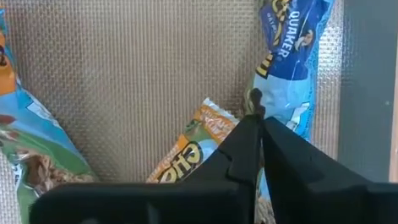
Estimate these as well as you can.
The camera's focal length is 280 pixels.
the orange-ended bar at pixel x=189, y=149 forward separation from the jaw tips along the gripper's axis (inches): 0.3
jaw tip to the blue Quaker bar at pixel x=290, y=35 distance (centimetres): 3.7
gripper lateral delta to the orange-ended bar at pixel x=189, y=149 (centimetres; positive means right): -2.9
